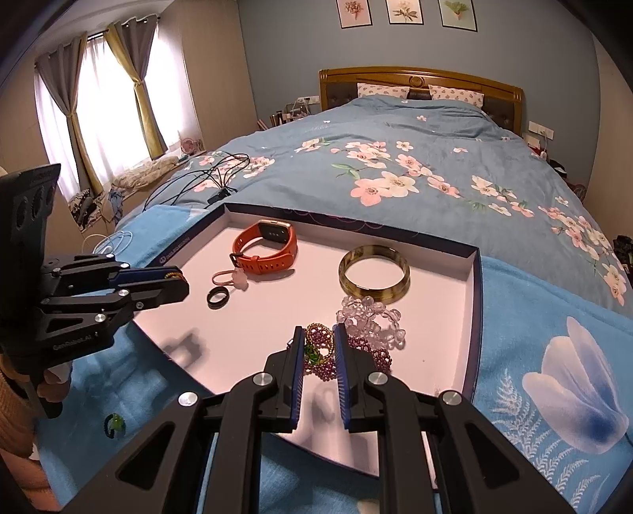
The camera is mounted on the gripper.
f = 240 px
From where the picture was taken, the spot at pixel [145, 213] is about 41.2 cm away.
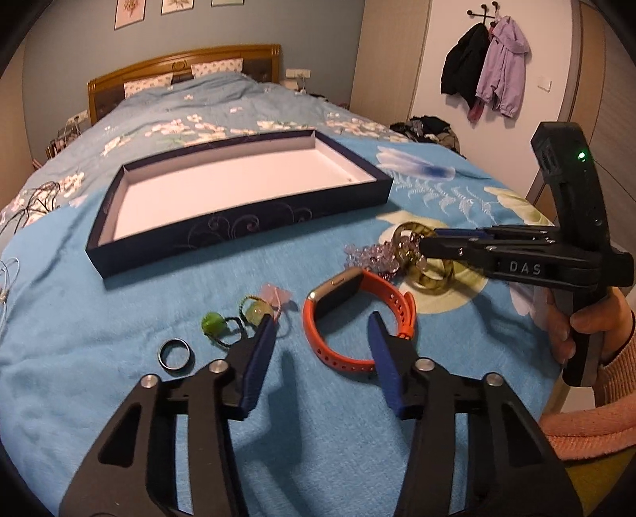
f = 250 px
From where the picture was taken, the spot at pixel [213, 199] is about 24.0 cm away.
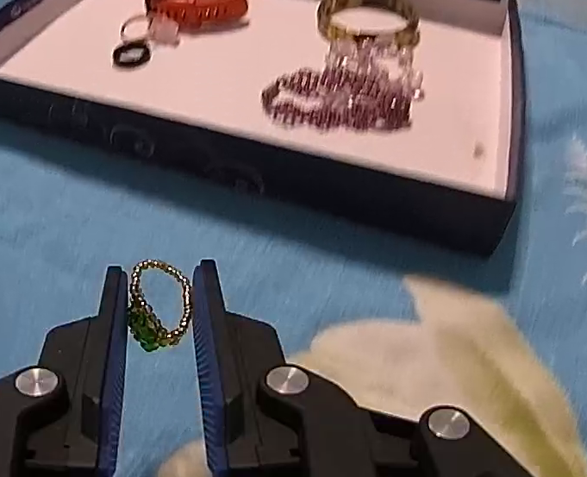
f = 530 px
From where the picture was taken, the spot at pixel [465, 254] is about 19.5 cm away.
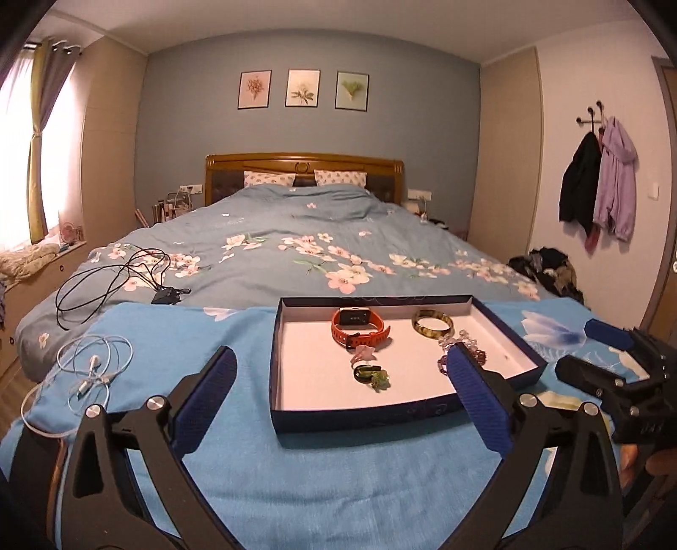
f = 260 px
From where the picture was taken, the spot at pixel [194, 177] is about 208.1 cm away.
